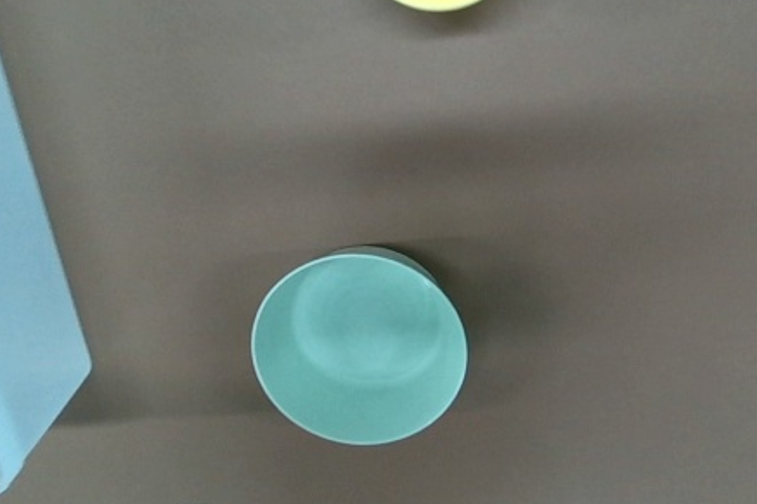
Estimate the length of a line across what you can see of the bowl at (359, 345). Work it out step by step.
Physical size ~ 11.8 cm
Edge pixels: (326, 257), (393, 443)
Size in pixels = sqrt((393 - 326)**2 + (443 - 257)**2) = 198 px
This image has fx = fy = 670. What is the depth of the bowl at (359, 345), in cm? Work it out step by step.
Depth = focal length * physical size / size in pixels = 670 * 11.8 / 198 = 39.9 cm
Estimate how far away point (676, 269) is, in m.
0.404
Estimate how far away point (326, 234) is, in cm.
39.7
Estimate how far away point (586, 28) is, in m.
0.354
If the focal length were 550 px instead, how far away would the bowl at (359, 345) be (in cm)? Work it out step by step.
Depth = focal length * physical size / size in pixels = 550 * 11.8 / 198 = 32.8 cm
